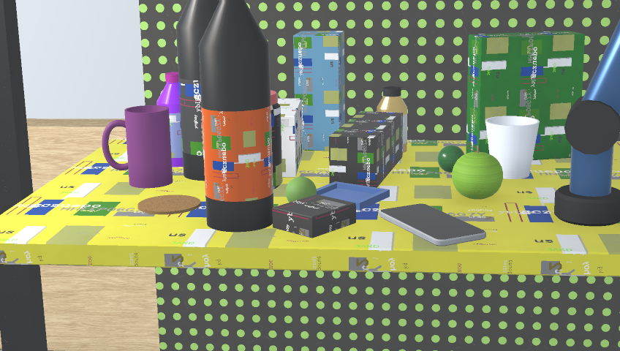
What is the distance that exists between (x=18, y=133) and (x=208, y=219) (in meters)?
1.72

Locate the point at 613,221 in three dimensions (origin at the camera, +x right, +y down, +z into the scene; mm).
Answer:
(382, 58, 1221)

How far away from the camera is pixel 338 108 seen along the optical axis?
164.8cm

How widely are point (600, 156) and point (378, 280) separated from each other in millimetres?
939

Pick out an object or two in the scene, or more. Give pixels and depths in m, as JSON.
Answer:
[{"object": "box", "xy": [524, 85], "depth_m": 1.541}]

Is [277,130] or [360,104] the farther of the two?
[360,104]

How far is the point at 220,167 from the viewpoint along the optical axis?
3.968ft

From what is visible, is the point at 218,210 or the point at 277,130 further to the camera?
the point at 277,130

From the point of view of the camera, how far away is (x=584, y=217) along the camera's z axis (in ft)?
4.00

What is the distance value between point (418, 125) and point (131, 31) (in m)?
3.24

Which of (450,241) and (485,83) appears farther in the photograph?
(485,83)

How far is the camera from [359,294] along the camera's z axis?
210.5 cm

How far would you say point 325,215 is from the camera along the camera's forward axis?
47.49 inches

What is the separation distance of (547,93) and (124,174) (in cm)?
68.8

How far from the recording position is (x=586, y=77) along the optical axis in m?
1.94

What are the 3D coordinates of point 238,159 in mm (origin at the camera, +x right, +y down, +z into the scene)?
(-89, -20, 1202)

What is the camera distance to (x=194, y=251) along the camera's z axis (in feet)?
3.87

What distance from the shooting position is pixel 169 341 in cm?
218.4
